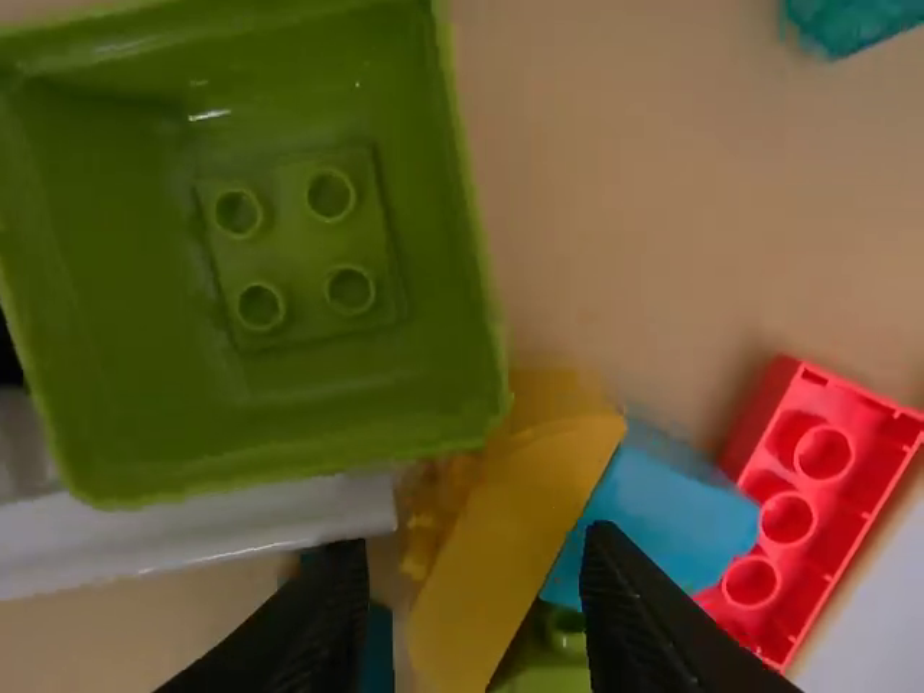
In this picture, the light blue block near [663, 504] is left of the gripper or right? Answer: right
How far up or down in the gripper frame must the TCP shift to be aligned with the light blue block near [663, 504]? I need it in centimeters. Use signs: + is down. Answer: -0.4
Are my fingertips within 10 centimetres of the green open box near [260, 290]? Answer: yes
Along the approach direction, how far must the gripper still advance to reach the light blue block near [663, 504]? I need it in centimeters. Answer: 0.8
My fingers vs the yellow sloped block near [498, 556]: how far apart, left to right? I need it in centimeters. Use signs: + is right. Answer: 0.4
